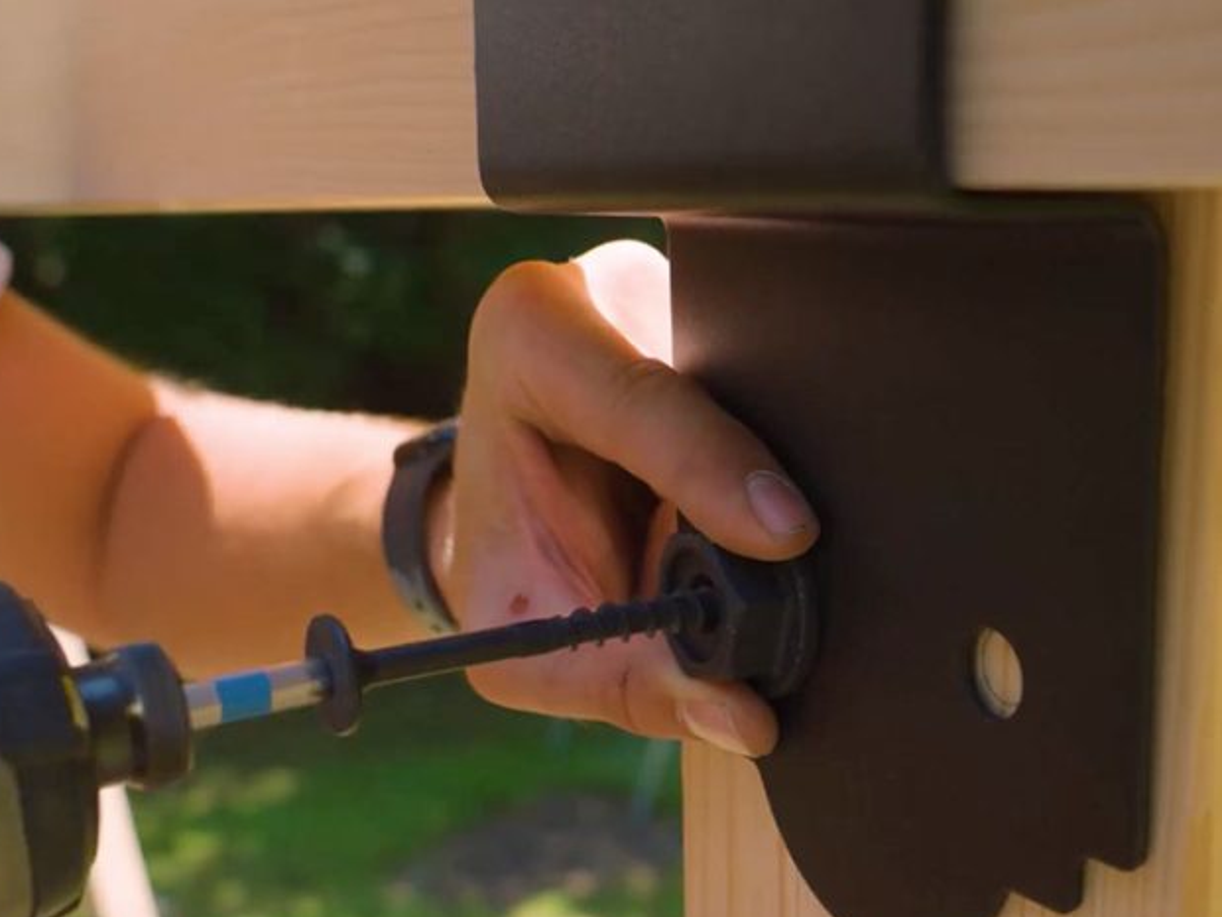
How far off is the metal bracket flange at (953, 538) from whoever took this picture?
1) 0.520 m
2) 0.273 m
3) 0.990 m
Answer:
1) 0.520 m
Estimate the distance between the camera and the spot at (925, 455).
1) 0.521 m
2) 0.859 m
Answer:
1) 0.521 m
How far away does the long screw sit from the point where this was shot?
1) 0.805 m
2) 0.539 m
Answer:
2) 0.539 m
Quick one: depth of the spot at (994, 662)?
1) 0.285 m
2) 0.956 m
3) 1.752 m
4) 0.522 m
Answer:
4) 0.522 m
